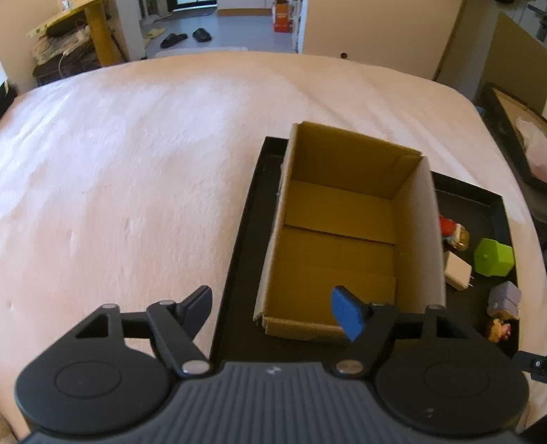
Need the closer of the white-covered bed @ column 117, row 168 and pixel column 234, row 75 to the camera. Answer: the white-covered bed @ column 117, row 168
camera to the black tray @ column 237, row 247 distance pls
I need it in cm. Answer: 26.2 centimeters
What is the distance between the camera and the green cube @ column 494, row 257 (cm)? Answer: 24.6 centimeters
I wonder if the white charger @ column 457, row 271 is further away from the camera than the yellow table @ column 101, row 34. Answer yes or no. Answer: no
